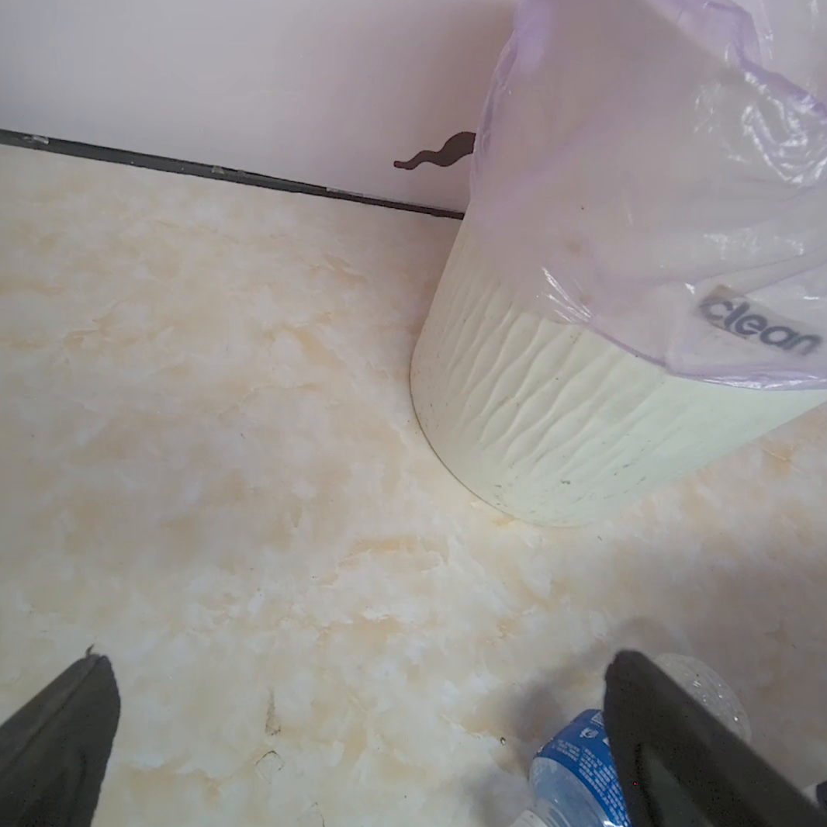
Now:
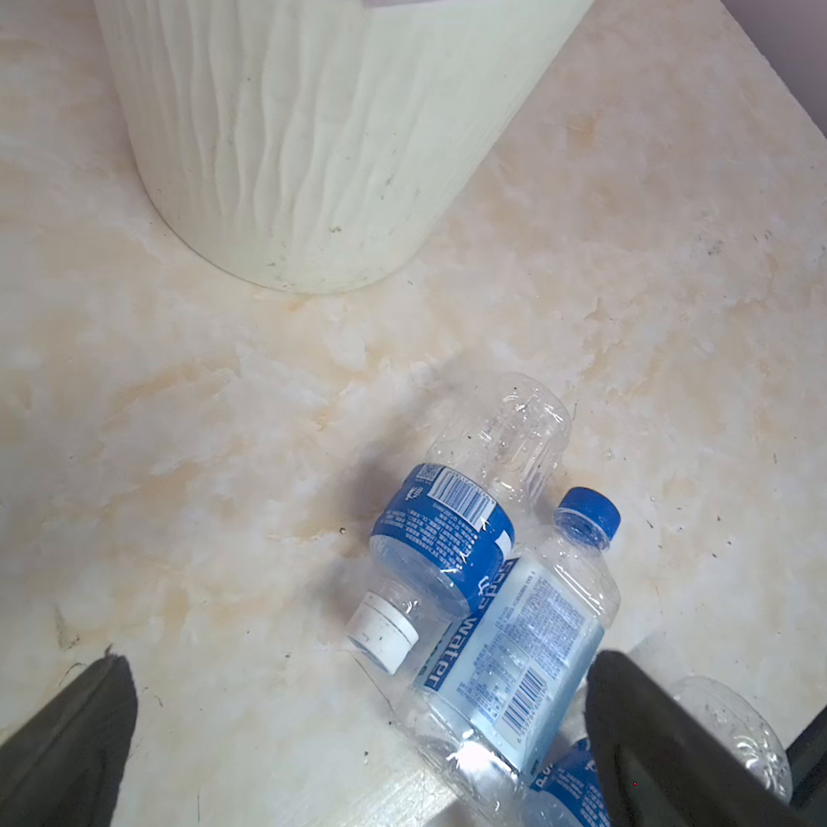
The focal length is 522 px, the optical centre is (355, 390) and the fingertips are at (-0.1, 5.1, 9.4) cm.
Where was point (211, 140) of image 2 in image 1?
[503, 397]
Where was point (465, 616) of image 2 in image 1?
out of view
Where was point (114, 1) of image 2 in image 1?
[474, 302]
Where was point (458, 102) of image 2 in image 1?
[705, 437]
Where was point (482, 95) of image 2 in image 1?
[725, 437]
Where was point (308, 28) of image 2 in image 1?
[617, 370]
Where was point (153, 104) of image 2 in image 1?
[467, 361]
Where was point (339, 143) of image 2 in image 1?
[603, 433]
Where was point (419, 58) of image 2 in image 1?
[689, 407]
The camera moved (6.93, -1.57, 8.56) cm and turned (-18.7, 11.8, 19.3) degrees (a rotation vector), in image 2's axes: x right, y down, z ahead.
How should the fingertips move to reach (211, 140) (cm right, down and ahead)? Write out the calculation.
Same point in image 1: (503, 397)
Lens distortion: small
Without the rotation = (503, 397) rotated by (18.7, -11.8, -19.3) degrees = (363, 193)
Shift in x = 363 - 211 = 152 px
Pixels from centre = 363 - 355 = 8 px
Depth = (focal length · move right - pixels from centre · move ahead) / shift = (522 · 6.93 - 8 · 8.56) / 152 = (3617.46 - 68.48) / 152 = 3548.98 / 152 = 23.3 cm
Right of the camera ≈ -6.5 cm
Down from the camera ≈ -10.5 cm
From the fingertips = (right, down, depth) - fingertips = (-6.5, -10.5, 23.3) - (-0.1, 5.1, 9.4) = (-6.4, -15.6, 13.9) cm
Between the fingers? no
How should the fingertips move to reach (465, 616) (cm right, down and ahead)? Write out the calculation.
Same point in image 1: out of view, so can't triangulate
Depth ≈ 25.1 cm
Right of the camera ≈ 5.3 cm
Down from the camera ≈ 10.2 cm
From the fingertips = (right, down, depth) - fingertips = (5.3, 10.2, 25.1) - (-0.1, 5.1, 9.4) = (5.4, 5.1, 15.7) cm
Between the fingers? no
